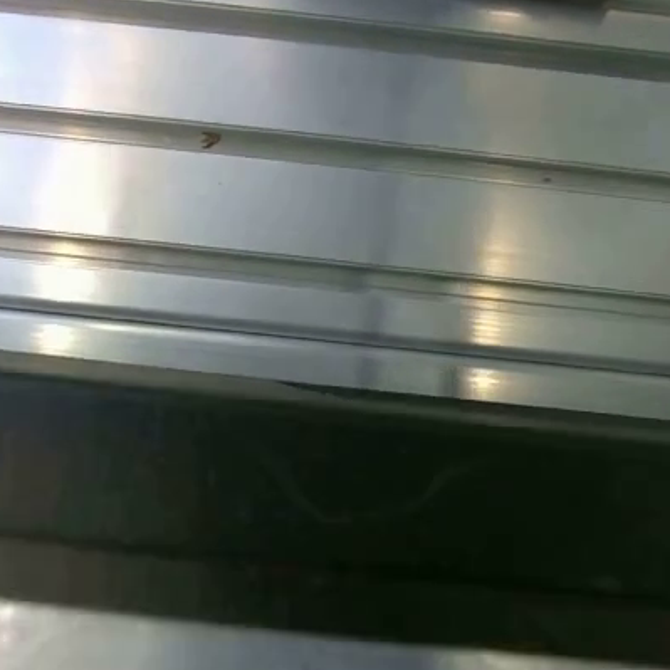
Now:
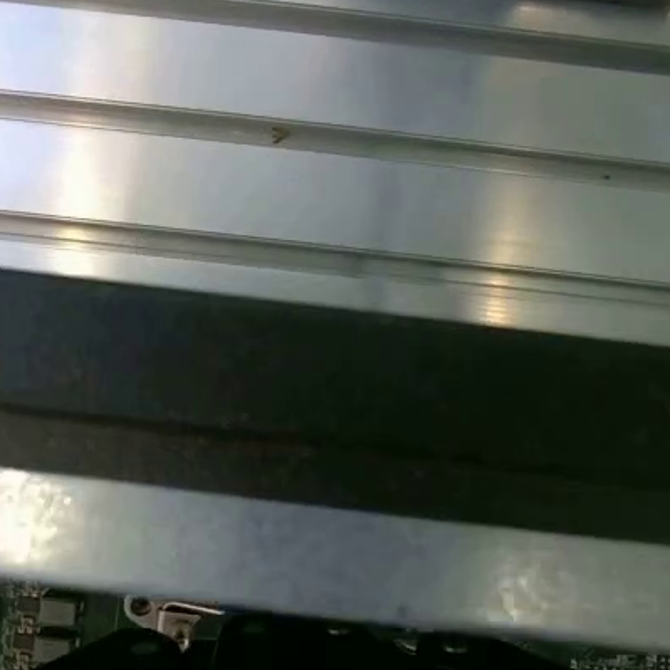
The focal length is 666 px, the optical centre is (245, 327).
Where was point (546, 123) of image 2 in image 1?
[487, 124]
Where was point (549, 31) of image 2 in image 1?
[488, 30]
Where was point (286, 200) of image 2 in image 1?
[222, 209]
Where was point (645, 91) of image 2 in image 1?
[586, 91]
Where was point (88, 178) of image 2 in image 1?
[14, 190]
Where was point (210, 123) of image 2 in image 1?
[142, 130]
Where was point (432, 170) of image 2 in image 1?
[372, 175]
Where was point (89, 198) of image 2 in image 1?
[16, 211]
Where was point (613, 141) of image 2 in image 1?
[556, 142]
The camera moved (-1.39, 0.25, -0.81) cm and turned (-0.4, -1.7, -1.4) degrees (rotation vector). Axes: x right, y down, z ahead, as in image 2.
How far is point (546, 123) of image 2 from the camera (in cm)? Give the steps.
In image 1: (487, 124)
Lens distortion: small
With the camera's turn undone = (487, 124) rotated by (0.4, 1.7, 1.4) degrees = (515, 123)
Parallax in x = 515 − 546 = -31 px
Pixels from centre = 515 − 245 = 270 px
Depth = (focal length × move right − pixels from centre × move ahead) / parallax = (666 × (-1.39) − 270 × (-0.81)) / (-31) = (-925.74 − (-218.7)) / (-31) = -707.04 / (-31) = 22.8 cm
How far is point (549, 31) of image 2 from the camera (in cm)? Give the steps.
In image 1: (488, 30)
Lens distortion: small
With the camera's turn undone = (488, 30) rotated by (0.4, 1.7, 1.4) degrees = (519, 27)
Parallax in x = 519 − 549 = -30 px
Pixels from centre = 519 − 245 = 274 px
Depth = (focal length × move right − pixels from centre × move ahead) / parallax = (666 × (-1.39) − 274 × (-0.81)) / (-30) = (-925.74 − (-221.94)) / (-30) = -703.8 / (-30) = 23.5 cm
